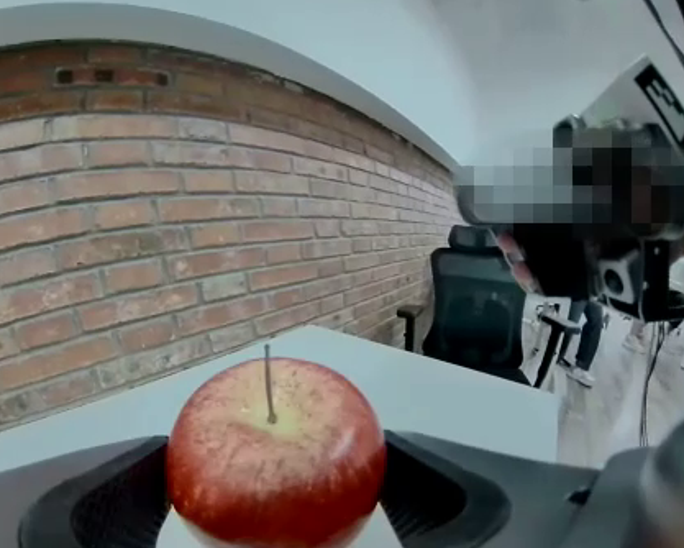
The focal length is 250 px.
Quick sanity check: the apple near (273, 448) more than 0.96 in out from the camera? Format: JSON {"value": true}
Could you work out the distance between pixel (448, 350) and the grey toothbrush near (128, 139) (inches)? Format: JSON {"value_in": null}
